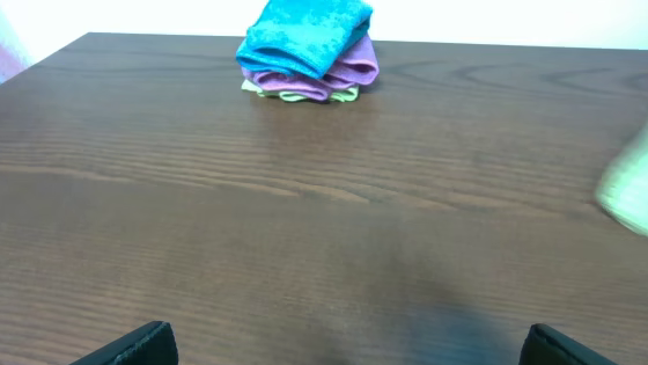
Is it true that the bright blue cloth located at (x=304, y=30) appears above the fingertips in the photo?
yes
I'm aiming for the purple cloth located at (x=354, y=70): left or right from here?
right
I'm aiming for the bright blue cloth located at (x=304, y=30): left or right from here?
left
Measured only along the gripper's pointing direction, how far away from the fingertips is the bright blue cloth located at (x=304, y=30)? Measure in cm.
36.2 centimeters
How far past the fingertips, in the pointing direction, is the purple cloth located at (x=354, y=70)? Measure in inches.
15.0 inches
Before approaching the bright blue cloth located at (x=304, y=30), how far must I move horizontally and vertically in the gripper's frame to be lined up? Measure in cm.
4.2 centimeters left / 6.8 centimeters up
